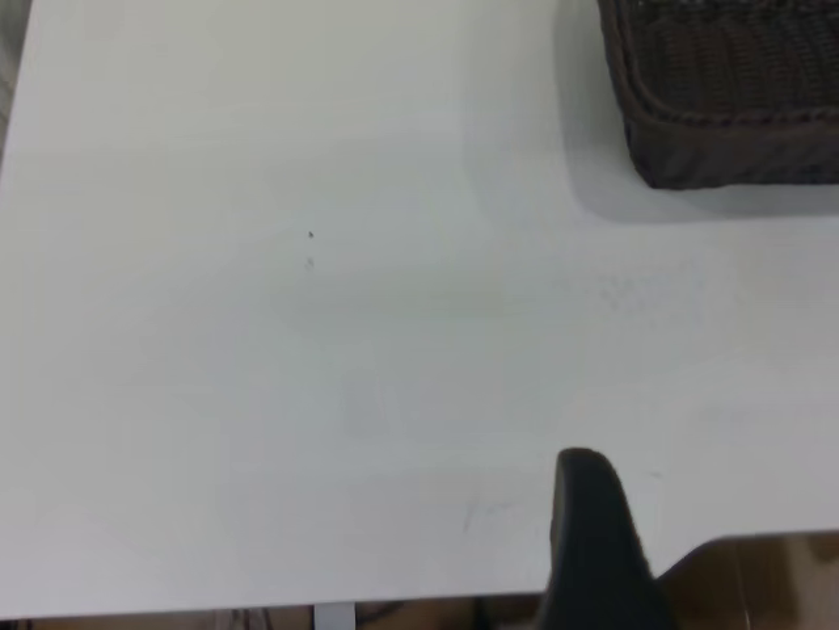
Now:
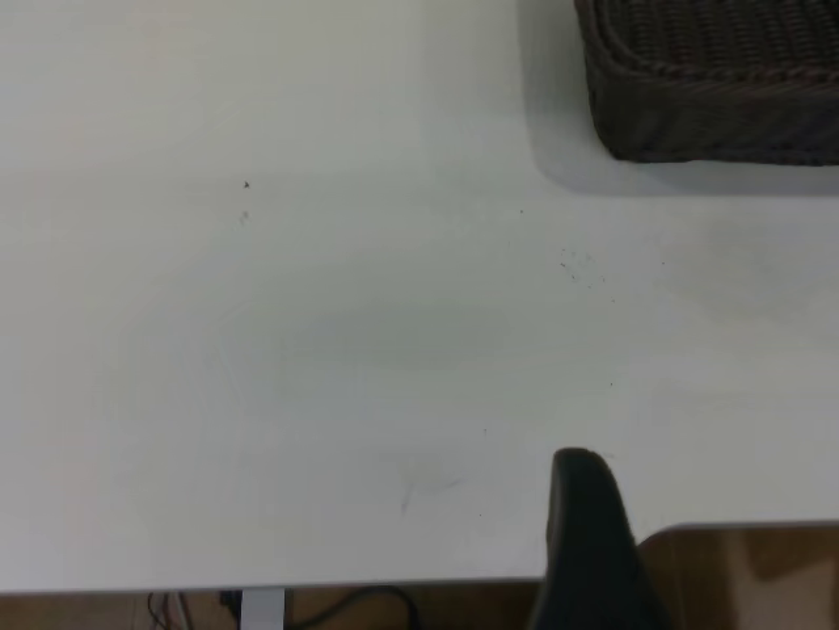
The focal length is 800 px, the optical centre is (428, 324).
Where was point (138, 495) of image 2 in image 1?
[226, 522]
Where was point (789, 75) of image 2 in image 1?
[813, 115]
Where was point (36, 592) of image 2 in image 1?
[143, 611]
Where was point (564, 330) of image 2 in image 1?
[606, 355]
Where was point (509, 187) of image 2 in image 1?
[550, 219]
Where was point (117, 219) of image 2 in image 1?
[193, 269]
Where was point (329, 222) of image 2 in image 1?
[384, 262]
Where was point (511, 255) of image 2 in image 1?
[554, 285]
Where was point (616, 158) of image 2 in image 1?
[651, 186]
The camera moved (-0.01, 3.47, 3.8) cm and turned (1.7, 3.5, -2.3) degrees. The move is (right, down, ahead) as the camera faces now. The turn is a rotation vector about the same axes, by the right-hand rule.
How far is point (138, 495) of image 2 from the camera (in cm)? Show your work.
Same point in image 1: (226, 522)
Lens distortion: small
Corrected for the turn = (226, 522) rotated by (-1.7, -3.5, 2.3) degrees = (163, 542)
Disparity in y = 542 − 495 = 47 px
Pixels from centre = 542 − 324 = 218 px
Depth = (focal length × move down − pixels from centre × move ahead) ÷ disparity = (800 × 3.47 − 218 × 3.8) ÷ 47 = (2776 − 828.4) ÷ 47 = 1947.6 ÷ 47 = 41.4 cm
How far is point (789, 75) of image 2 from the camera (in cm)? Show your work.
Same point in image 1: (813, 115)
Lens distortion: small
Corrected for the turn = (813, 115) rotated by (-1.7, -3.5, 2.3) degrees = (759, 160)
Disparity in y = 160 − 75 = 85 px
Pixels from centre = 160 − 324 = -164 px
Depth = (focal length × move down − pixels from centre × move ahead) ÷ disparity = (800 × 3.47 − (-164) × 3.8) ÷ 85 = (2776 − (-623.2)) ÷ 85 = 3399.2 ÷ 85 = 40.0 cm
